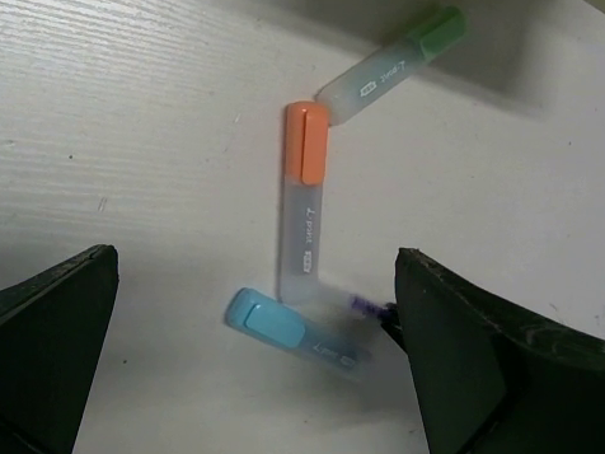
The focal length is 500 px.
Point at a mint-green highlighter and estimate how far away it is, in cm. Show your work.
Location: (361, 85)
Edge pixels: (382, 48), (403, 78)
Span in the image = sqrt((403 - 382)**2 + (78 - 48)**2) = 37 px
Actual span ~ 2.2 cm
Distance = focal length * actual span / span in the image = 500 * 2.2 / 37 = 29.7 cm
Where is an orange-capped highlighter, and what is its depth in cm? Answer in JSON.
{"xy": [308, 117], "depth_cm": 27.0}
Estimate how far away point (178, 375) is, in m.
0.277
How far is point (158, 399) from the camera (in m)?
0.274
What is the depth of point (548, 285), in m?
0.446
